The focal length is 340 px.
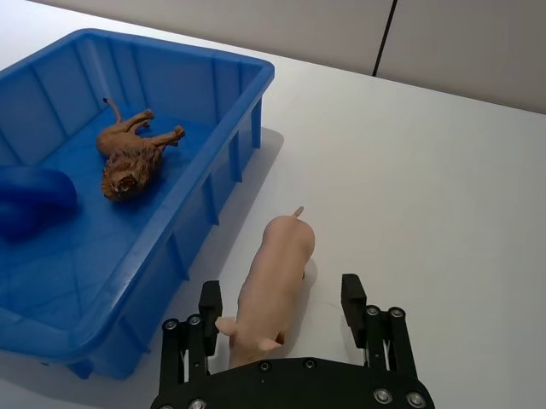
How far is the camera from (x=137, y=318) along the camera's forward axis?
162 mm

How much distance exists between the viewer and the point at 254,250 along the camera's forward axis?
9.08 inches

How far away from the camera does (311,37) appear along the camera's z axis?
1.357 ft

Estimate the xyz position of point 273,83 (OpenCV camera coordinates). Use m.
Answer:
(0.002, -0.141, 0.388)

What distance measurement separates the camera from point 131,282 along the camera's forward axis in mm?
135

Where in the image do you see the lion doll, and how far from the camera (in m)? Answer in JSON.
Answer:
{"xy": [129, 158], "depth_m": 0.236}

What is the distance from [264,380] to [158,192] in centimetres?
18.5

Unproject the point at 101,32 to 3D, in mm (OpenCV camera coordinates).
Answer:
(-146, -147, 284)

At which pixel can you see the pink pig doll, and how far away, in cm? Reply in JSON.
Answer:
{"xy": [270, 285], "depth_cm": 16.3}

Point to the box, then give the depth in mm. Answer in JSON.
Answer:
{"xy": [213, 183], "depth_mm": 210}

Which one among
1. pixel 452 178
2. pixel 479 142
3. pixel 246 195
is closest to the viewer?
pixel 246 195

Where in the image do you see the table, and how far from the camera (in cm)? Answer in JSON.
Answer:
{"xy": [427, 188], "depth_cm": 28.4}

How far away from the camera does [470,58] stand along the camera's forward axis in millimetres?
369

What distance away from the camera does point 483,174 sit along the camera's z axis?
0.989ft

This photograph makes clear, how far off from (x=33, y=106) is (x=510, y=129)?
44.3cm

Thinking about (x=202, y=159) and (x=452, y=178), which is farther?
(x=452, y=178)

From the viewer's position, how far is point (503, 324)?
0.671 feet

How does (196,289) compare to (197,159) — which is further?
(196,289)

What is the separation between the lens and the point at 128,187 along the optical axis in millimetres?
231

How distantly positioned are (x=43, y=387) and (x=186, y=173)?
13.0 centimetres

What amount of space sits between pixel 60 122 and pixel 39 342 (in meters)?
0.223
